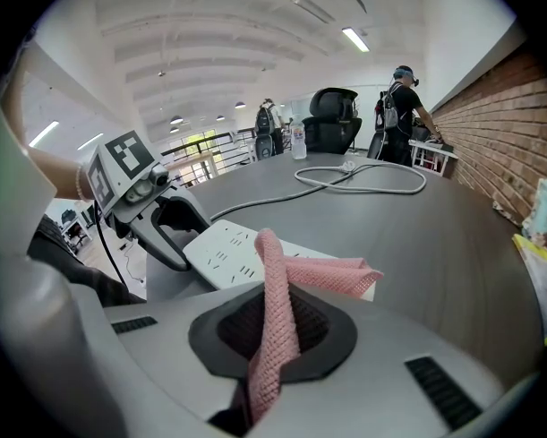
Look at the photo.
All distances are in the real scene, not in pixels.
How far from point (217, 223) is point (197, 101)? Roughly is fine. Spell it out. five hundred fifty centimetres
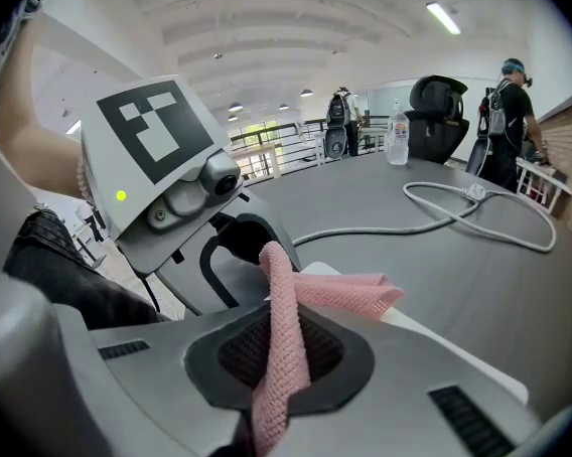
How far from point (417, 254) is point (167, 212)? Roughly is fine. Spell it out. twenty-five centimetres
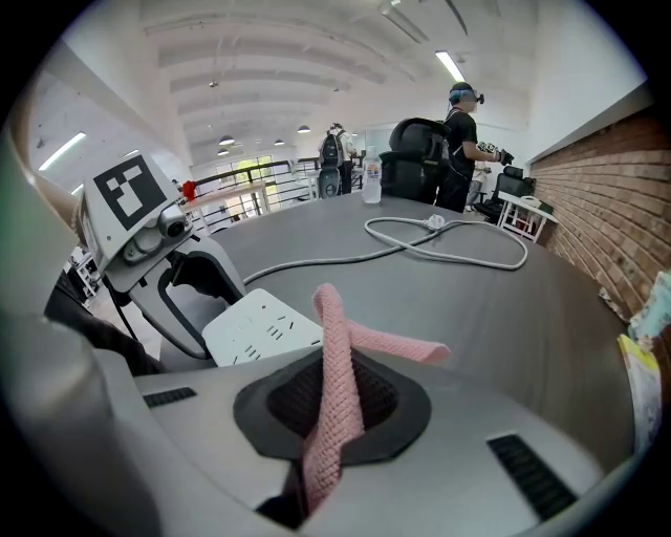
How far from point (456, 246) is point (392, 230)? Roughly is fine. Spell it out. fifteen centimetres
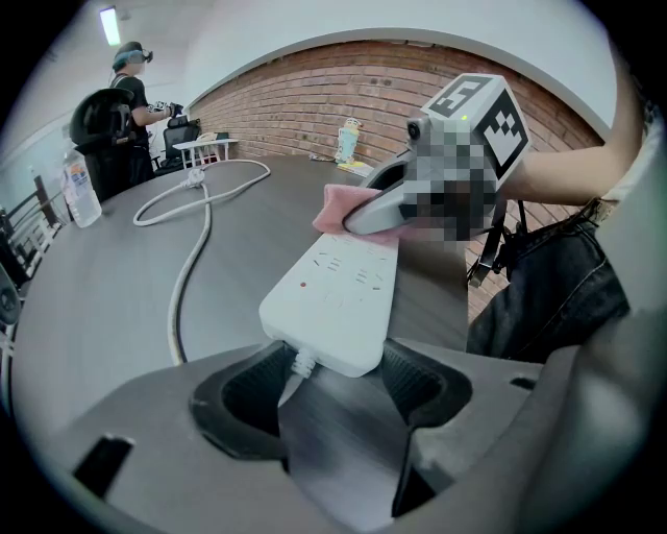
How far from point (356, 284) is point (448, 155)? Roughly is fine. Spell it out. thirteen centimetres
